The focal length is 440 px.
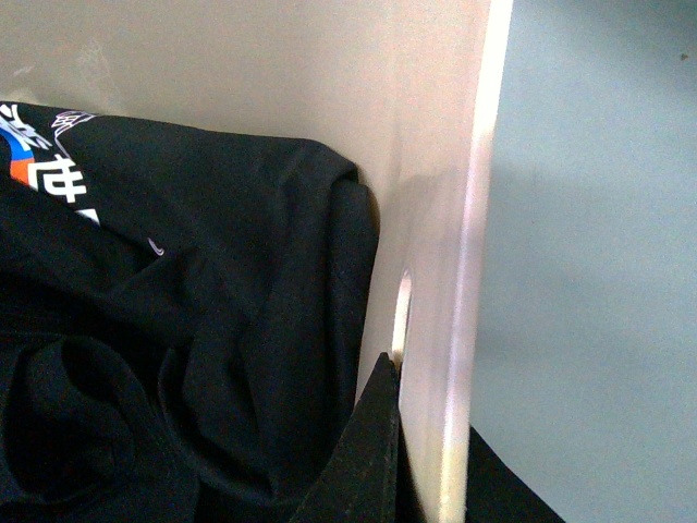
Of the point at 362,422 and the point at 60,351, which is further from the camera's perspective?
the point at 60,351

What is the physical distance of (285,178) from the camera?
20.0 centimetres

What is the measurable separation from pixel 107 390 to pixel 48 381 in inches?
1.02

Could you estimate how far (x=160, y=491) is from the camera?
0.199m

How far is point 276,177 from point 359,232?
51 mm

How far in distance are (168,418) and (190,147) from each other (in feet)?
0.413

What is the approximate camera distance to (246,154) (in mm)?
208

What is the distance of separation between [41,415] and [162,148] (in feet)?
0.458

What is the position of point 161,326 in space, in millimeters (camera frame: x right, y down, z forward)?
(-96, 31, 222)

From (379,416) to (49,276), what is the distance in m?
0.230

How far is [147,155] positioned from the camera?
0.692 feet

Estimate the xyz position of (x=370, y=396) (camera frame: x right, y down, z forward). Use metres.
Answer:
(0.004, 0.024, 0.079)

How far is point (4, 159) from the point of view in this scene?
23.8cm

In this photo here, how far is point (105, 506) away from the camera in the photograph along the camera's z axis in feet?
0.663

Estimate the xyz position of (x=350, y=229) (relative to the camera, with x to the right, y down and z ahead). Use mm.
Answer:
(1, -16, 184)

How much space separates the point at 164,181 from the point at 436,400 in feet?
0.612

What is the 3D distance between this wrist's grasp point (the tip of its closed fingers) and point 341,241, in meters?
0.091

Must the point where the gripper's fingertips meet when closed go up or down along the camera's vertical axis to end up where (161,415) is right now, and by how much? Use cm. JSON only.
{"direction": "down", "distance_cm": 4.7}

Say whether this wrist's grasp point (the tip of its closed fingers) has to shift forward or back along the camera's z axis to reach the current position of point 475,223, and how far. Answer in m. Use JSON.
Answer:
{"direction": "back", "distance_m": 0.038}

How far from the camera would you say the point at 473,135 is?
0.064 meters

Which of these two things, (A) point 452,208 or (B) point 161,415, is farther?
(B) point 161,415

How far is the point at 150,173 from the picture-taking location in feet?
0.691

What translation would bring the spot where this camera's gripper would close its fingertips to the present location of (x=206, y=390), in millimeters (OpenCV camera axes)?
(-71, 32, 91)

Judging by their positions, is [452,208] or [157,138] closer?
[452,208]

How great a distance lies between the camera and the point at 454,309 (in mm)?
61
